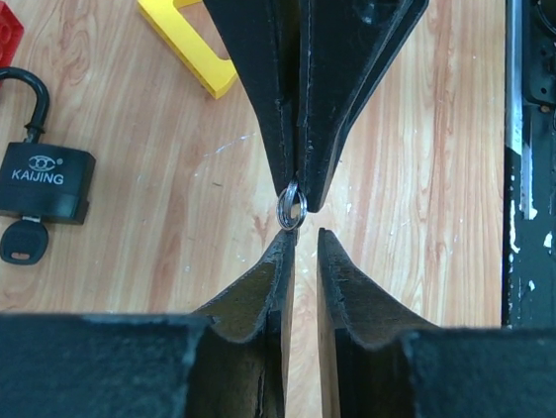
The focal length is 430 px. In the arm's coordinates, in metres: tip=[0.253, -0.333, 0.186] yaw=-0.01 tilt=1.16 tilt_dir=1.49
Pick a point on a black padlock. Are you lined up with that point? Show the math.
Black padlock: at (39, 190)
Going straight down, the gripper lands at: (271, 270)
Gap right in the image ≈ -0.151 m
Gap up in the image ≈ 0.044 m
Image right, in the arm's axes = (cos(yaw), sin(yaw)) = (cos(-0.01), sin(-0.01)) = (1.000, -0.010)
Image up, in the arm's axes = (-sin(yaw), cos(yaw)) = (0.010, 1.000)
Move = gap right × image right + gap up × image up = -0.151 × (1.000, -0.010) + 0.044 × (0.010, 1.000) = (-0.151, 0.046) m
Goal = tip + move = (0.253, -0.333) + (-0.151, 0.046) = (0.102, -0.287) m
Distance to move = √((-0.151)² + 0.046²) = 0.158 m
Lined up (within 0.02 m)? 0.158 ≥ 0.02, so no
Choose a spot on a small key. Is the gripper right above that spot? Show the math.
Small key: at (24, 242)
Going straight down, the gripper lands at: (271, 270)
Gap right in the image ≈ -0.159 m
Gap up in the image ≈ 0.012 m
Image right, in the arm's axes = (cos(yaw), sin(yaw)) = (cos(-0.01), sin(-0.01)) = (1.000, -0.010)
Image up, in the arm's axes = (-sin(yaw), cos(yaw)) = (0.010, 1.000)
Move = gap right × image right + gap up × image up = -0.159 × (1.000, -0.010) + 0.012 × (0.010, 1.000) = (-0.159, 0.014) m
Goal = tip + move = (0.253, -0.333) + (-0.159, 0.014) = (0.094, -0.319) m
Distance to move = √((-0.159)² + 0.014²) = 0.160 m
Lined up (within 0.02 m)? 0.160 ≥ 0.02, so no
